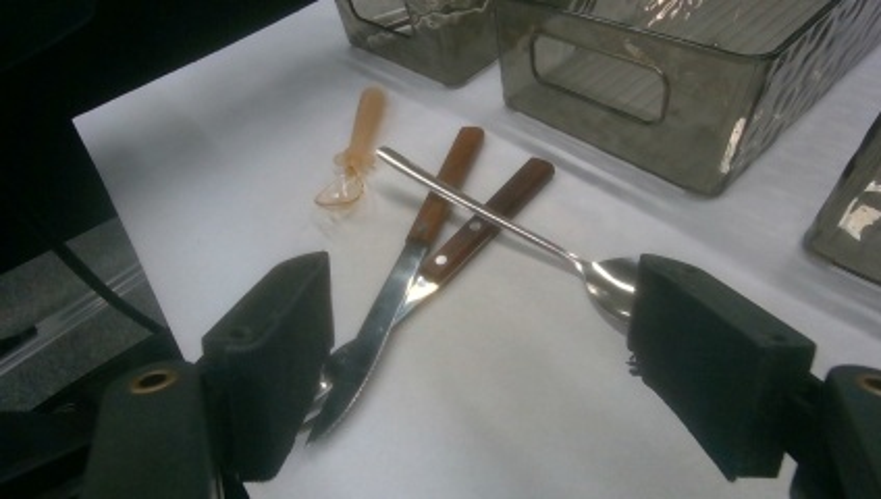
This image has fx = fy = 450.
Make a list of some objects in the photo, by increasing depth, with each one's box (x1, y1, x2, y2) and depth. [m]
- clear gray plastic bin: [804, 114, 881, 285]; 0.178 m
- clear gray plastic bin: [497, 0, 881, 195]; 0.196 m
- metal spoon: [376, 148, 638, 331]; 0.206 m
- clear gray plastic bin: [337, 0, 499, 87]; 0.312 m

